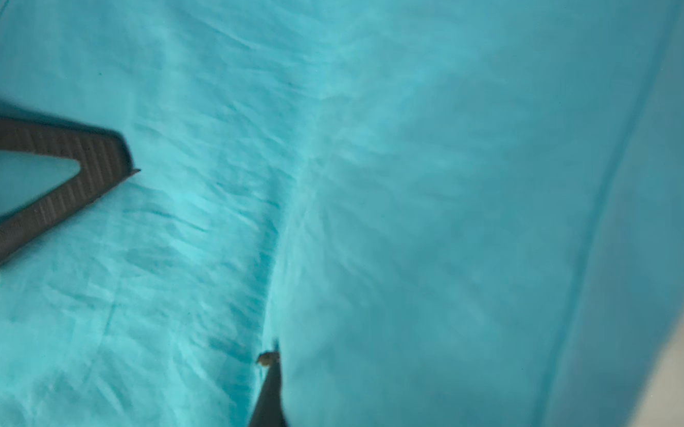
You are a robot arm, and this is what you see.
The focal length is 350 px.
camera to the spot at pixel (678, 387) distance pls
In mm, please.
218 mm
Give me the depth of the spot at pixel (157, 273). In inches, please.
4.7 in
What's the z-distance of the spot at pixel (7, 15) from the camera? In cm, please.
11.3 cm
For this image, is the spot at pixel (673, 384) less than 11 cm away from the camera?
no
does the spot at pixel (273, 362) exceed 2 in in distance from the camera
yes
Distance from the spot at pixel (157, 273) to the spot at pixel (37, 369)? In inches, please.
2.3 in
